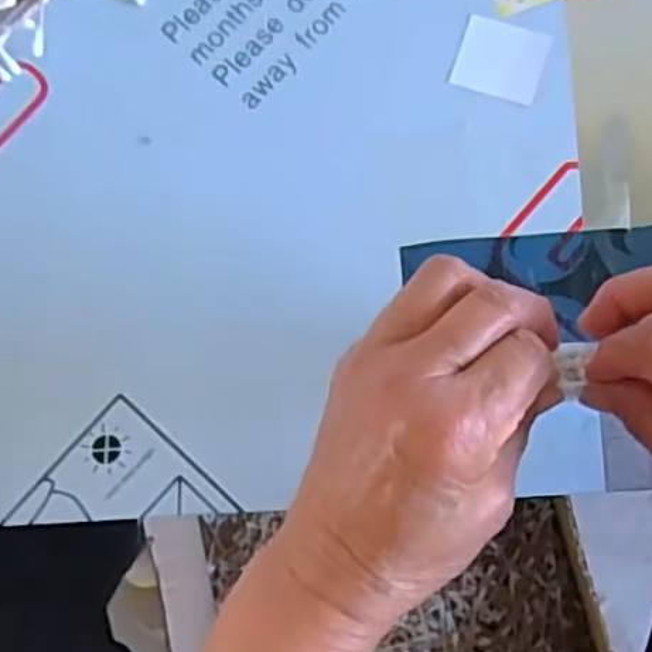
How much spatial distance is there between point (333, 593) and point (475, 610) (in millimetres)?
513

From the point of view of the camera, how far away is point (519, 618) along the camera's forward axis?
744 millimetres

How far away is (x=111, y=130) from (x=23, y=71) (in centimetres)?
5.8

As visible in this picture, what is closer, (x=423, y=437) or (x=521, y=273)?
(x=423, y=437)

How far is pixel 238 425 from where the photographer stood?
1.360ft

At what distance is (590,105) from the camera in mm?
405

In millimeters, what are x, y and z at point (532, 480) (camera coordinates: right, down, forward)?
(98, 73, 385)

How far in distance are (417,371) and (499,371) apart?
0.086 feet

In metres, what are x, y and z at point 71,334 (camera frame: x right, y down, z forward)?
(-0.123, 0.004, 0.428)

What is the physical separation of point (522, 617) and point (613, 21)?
1.765ft

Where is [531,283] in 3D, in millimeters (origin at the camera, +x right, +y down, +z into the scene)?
(100, -20, 397)

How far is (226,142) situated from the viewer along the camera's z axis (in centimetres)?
43.4

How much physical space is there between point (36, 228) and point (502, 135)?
239mm

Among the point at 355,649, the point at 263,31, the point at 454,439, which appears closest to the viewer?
the point at 454,439

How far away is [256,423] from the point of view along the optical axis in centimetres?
41.5

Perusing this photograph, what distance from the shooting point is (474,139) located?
0.41 m

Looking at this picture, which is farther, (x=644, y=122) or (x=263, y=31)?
(x=263, y=31)

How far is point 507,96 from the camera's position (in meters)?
0.41

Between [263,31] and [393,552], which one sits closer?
[393,552]

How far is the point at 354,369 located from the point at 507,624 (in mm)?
554

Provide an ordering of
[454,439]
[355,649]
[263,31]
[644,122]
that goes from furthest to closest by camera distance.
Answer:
[263,31] > [644,122] > [355,649] > [454,439]

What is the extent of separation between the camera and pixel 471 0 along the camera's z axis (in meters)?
0.42

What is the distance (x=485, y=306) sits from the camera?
10.56 inches
